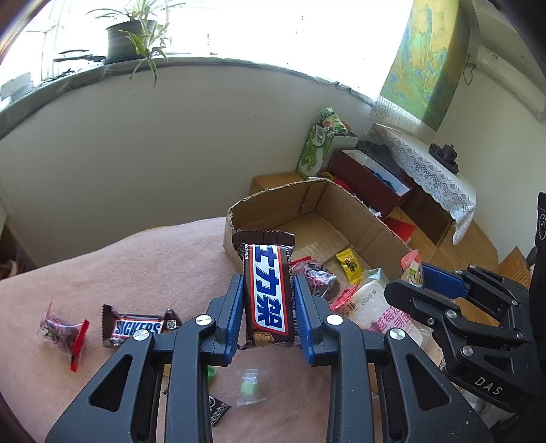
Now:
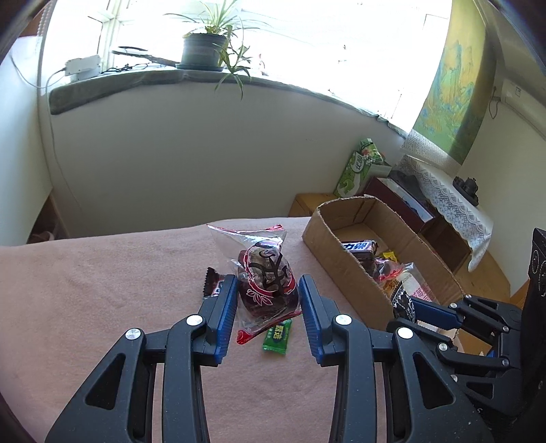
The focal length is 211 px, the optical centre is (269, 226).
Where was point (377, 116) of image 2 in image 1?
[337, 83]
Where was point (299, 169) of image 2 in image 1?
[252, 151]
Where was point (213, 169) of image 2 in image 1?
[153, 165]
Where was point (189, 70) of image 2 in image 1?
[112, 64]
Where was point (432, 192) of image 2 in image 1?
[407, 161]
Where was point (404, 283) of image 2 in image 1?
[364, 307]
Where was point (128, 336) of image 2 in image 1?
on the gripper
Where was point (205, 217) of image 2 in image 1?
[156, 217]
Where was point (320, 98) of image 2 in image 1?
[266, 69]
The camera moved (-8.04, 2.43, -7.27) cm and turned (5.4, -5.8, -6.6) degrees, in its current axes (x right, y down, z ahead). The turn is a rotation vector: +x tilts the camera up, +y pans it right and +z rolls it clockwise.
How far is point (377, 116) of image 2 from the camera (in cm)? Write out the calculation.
In image 1: (337, 83)
Lens distortion: too large to triangulate
Depth by eye ≈ 73.1 cm
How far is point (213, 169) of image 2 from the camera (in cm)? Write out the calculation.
In image 1: (153, 165)
Lens distortion: too large to triangulate
Depth by eye ≈ 64.4 cm
